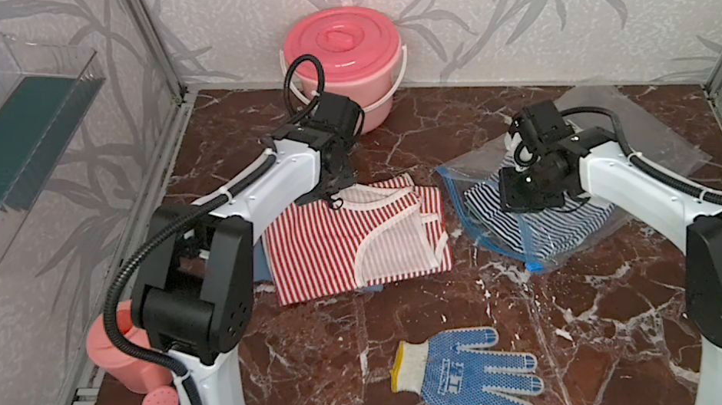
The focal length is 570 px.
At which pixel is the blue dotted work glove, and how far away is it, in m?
(455, 373), 0.846 m
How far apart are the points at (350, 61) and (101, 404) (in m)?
0.66
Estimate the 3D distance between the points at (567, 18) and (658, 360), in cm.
65.1
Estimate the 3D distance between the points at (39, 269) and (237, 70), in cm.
55.1
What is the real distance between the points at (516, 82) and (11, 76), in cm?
91.4
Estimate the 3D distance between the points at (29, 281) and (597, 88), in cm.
108.1
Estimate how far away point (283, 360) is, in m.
0.86
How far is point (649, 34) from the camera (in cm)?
118.3
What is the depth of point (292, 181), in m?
0.64
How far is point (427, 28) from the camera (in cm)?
116.5
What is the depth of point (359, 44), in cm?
103.7
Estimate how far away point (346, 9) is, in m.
1.13
